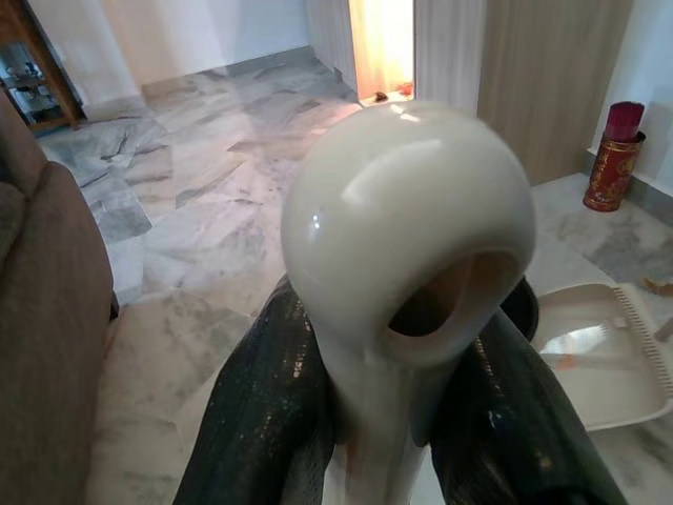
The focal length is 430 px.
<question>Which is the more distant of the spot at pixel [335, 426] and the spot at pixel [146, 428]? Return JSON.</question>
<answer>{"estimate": "spot at pixel [146, 428]"}</answer>
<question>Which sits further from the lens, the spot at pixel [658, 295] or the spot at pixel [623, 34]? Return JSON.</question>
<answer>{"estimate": "spot at pixel [623, 34]"}</answer>
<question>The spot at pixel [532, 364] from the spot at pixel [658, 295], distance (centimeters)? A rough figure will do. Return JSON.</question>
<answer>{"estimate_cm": 129}</answer>
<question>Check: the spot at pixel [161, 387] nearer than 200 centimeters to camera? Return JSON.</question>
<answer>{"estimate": true}</answer>
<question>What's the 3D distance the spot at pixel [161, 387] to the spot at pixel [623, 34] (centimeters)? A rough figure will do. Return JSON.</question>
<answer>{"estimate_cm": 163}</answer>
